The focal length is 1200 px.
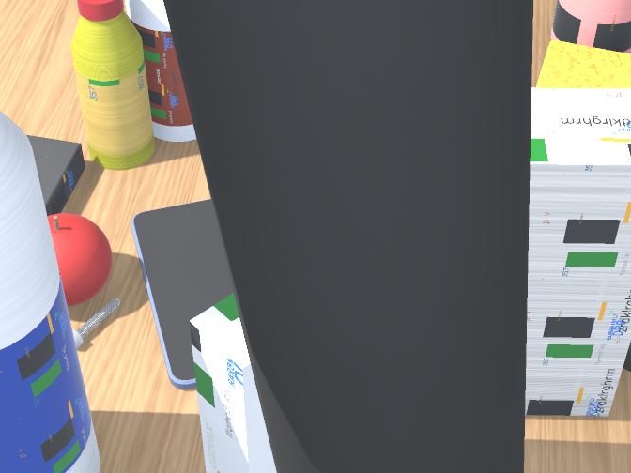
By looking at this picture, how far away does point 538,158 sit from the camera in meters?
0.571

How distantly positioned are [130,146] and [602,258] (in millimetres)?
373

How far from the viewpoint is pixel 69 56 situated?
95.9 cm

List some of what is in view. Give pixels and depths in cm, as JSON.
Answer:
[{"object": "bolt", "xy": [94, 321], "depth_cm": 75.2}, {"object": "bottle", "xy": [112, 85], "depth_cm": 80.9}]

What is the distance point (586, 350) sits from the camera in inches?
26.29

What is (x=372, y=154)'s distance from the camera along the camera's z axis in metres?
0.241

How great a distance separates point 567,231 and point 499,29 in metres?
0.379

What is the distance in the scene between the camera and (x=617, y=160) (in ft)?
1.872

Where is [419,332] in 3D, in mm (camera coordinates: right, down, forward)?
(24, 23, 281)

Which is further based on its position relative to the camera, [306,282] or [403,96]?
[306,282]

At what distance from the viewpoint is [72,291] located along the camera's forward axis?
0.741m

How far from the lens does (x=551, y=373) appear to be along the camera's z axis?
26.89 inches

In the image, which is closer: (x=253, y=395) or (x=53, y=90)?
(x=253, y=395)

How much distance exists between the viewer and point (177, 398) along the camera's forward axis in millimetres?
720

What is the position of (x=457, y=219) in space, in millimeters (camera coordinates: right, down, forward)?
(31, -4, 261)

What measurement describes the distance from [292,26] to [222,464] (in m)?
0.412

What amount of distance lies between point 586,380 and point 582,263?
99 mm
